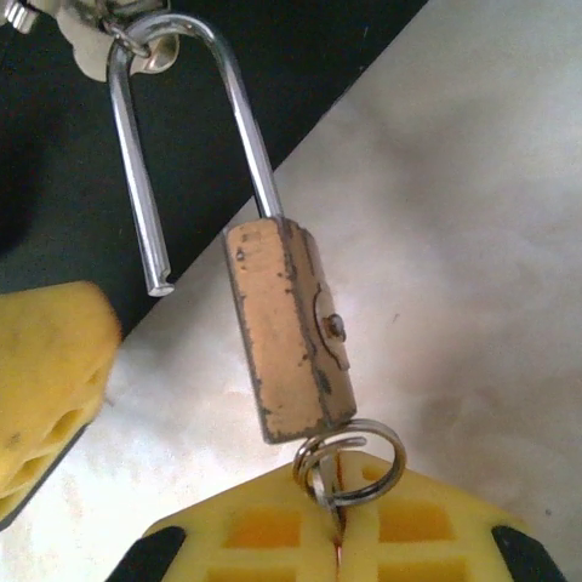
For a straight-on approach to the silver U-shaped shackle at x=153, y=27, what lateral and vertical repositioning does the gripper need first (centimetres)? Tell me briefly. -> 3.4 cm left and 7.9 cm up.
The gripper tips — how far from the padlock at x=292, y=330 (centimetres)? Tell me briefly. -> Looks like 4.3 cm.
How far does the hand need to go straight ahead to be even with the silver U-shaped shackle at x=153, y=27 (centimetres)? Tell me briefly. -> Around 3.4 cm to go.
